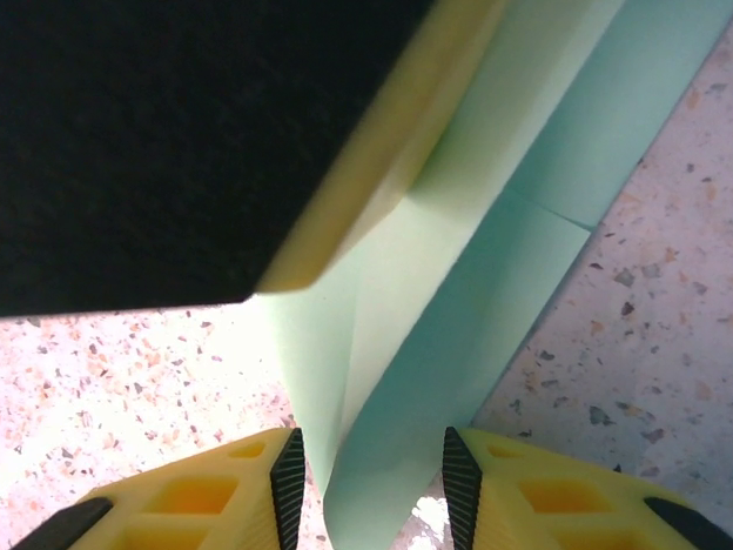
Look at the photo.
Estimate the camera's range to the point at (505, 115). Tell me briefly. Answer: Seen from the camera, the point at (505, 115) lies at a depth of 8.6 cm.
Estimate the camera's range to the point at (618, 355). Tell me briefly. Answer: Seen from the camera, the point at (618, 355) lies at a depth of 8.5 cm.
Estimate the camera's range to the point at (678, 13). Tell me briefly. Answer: Seen from the camera, the point at (678, 13) lies at a depth of 7.7 cm.
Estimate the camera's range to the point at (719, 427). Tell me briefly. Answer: Seen from the camera, the point at (719, 427) lies at a depth of 8.1 cm.
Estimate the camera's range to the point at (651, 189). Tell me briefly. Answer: Seen from the camera, the point at (651, 189) lies at a depth of 8.0 cm.
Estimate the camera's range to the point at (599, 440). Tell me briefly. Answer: Seen from the camera, the point at (599, 440) lies at a depth of 8.7 cm.
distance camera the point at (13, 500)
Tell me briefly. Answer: From the lens, the point at (13, 500) is about 13.4 cm away.
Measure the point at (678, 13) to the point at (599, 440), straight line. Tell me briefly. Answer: The estimated distance from the point at (599, 440) to the point at (678, 13) is 7.6 cm.
